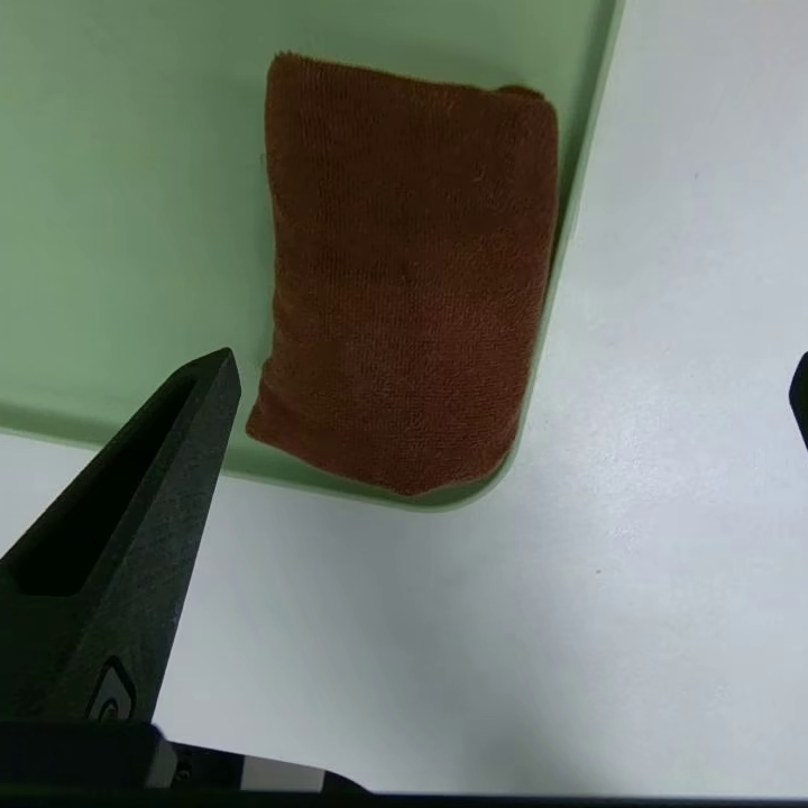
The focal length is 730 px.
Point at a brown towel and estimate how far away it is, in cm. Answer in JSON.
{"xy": [411, 161], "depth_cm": 19.6}
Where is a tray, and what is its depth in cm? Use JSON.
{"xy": [1, 228], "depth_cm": 26.1}
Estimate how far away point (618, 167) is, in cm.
25.6
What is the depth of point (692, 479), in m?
0.288
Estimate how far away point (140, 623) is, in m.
0.082
